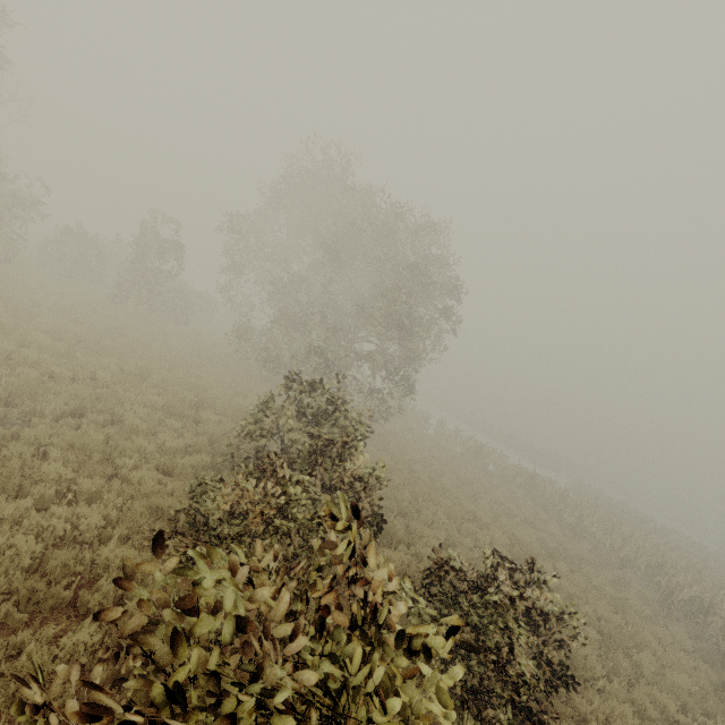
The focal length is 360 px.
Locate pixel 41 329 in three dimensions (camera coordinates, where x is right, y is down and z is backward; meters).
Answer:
(-11.77, -1.22, -13.28)

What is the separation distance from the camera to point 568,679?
536 centimetres

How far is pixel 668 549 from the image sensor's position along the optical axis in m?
22.4

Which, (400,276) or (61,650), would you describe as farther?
(400,276)

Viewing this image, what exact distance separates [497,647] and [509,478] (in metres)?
23.3

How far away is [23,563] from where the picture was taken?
4715 millimetres

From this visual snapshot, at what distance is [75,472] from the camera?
7.00m

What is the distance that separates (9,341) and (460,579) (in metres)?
13.0

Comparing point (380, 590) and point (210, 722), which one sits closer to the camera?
point (210, 722)

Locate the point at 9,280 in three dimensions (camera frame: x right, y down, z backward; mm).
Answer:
(-15605, -3632, -16031)

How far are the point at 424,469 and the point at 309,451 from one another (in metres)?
12.4

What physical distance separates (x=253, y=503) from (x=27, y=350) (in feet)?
30.4

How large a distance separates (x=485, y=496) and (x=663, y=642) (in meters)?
8.01

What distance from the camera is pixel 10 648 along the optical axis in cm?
407

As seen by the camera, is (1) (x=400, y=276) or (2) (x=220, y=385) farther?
(1) (x=400, y=276)

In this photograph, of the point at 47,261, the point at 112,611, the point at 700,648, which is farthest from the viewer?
the point at 47,261

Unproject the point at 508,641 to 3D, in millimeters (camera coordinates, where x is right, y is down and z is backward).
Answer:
(2183, 4189, -5438)

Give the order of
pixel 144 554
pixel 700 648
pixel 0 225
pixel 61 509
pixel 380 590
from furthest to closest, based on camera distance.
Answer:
pixel 0 225 > pixel 700 648 > pixel 61 509 > pixel 144 554 > pixel 380 590

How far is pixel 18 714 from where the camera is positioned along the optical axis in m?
2.33

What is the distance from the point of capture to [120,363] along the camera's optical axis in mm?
13672

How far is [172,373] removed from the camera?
46.4 ft

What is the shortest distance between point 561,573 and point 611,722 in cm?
708
